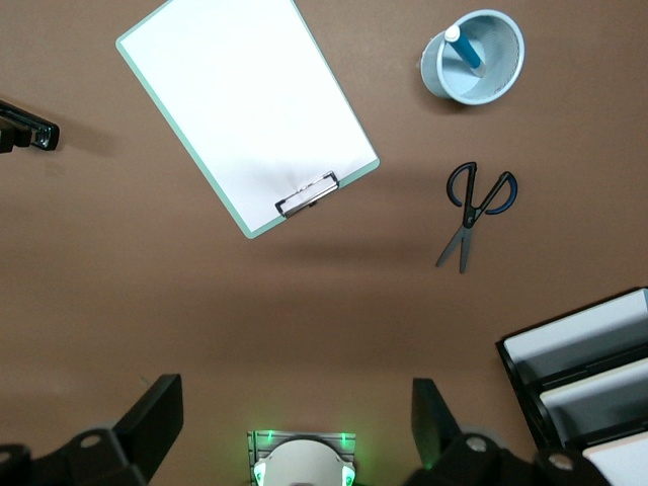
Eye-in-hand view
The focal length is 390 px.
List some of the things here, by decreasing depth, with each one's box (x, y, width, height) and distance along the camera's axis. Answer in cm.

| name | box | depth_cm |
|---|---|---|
| clipboard with white paper | [116, 0, 263, 238] | 50.9 |
| black stapler | [0, 100, 60, 53] | 49.1 |
| light blue cup | [420, 9, 104, 96] | 43.2 |
| blue marker | [444, 24, 42, 54] | 38.3 |

